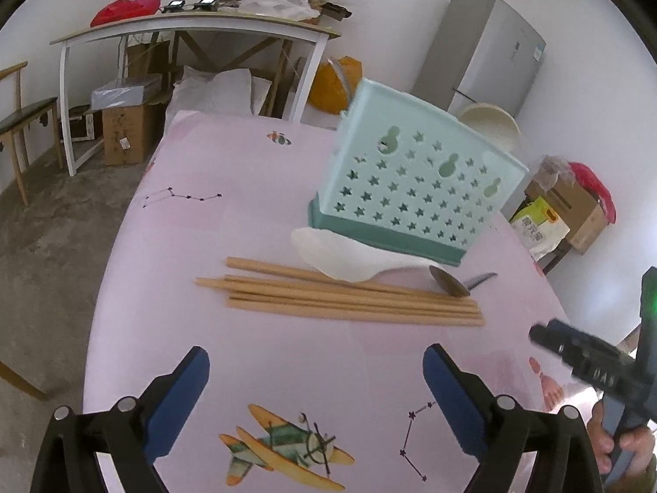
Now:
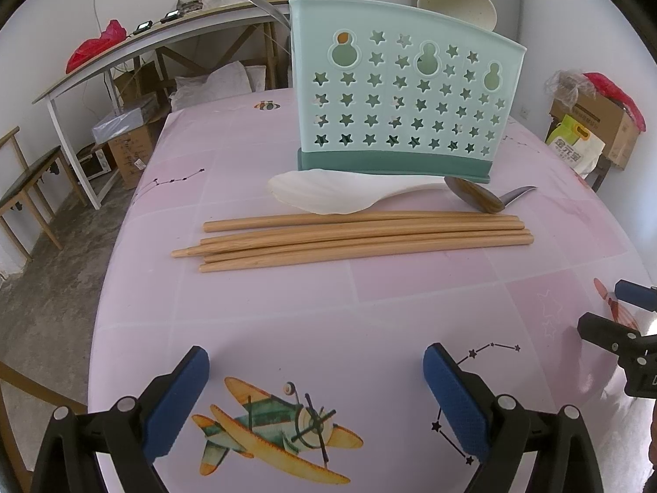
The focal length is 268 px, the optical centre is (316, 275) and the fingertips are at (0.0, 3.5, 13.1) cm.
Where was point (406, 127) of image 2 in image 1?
[410, 213]
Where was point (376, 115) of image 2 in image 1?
[390, 199]
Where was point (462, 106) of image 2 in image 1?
[459, 206]
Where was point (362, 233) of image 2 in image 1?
[364, 302]
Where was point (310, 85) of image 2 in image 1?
[349, 161]
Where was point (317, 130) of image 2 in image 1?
[339, 198]
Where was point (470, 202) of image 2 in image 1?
[443, 286]
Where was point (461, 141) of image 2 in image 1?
[448, 232]
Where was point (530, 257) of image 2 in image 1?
[480, 337]
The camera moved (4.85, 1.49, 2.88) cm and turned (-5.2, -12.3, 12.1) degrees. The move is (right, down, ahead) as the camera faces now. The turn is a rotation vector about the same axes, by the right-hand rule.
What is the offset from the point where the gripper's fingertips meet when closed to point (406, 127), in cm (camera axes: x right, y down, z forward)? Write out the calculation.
In image 1: (410, 213)
Lens distortion: too large to triangulate
Estimated depth ≈ 17.2 cm
Right of the camera ≈ 6.8 cm
Down from the camera ≈ -11.2 cm
Offset = (right, down, depth) - fingertips = (6.8, -11.2, 17.2) - (0.0, 3.5, 13.1) = (6.8, -14.7, 4.1) cm
Between the fingers? no
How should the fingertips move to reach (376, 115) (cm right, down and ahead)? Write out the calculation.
In image 1: (390, 199)
Lens distortion: significant, but it mostly cancels in the depth
Corrected for the turn = (390, 199) rotated by (5.2, 12.3, -12.1) degrees = (437, 142)
Parallax in x = 437 - 376 = 61 px
Pixels from centre = 437 - 316 = 121 px
Depth = (focal length × move right - pixels from centre × move ahead) / parallax = (268 × 4.85 - 121 × 2.88) / 61 = (1299.8 - 348.48) / 61 = 951.32 / 61 = 15.6 cm
Right of the camera ≈ 4.1 cm
Down from the camera ≈ -10.9 cm
Offset = (right, down, depth) - fingertips = (4.1, -10.9, 15.6) - (0.0, 3.5, 13.1) = (4.1, -14.4, 2.5) cm
Between the fingers? no
